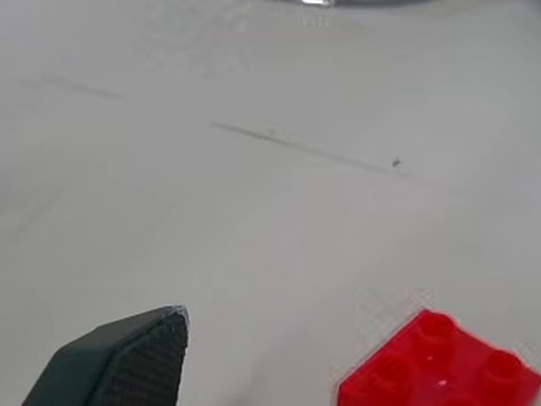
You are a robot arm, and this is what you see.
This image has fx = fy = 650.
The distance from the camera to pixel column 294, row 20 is 39 cm.
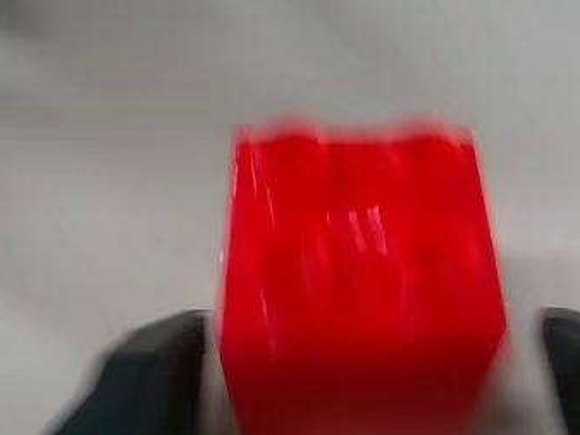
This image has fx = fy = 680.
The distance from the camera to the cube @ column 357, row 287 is 9 cm.
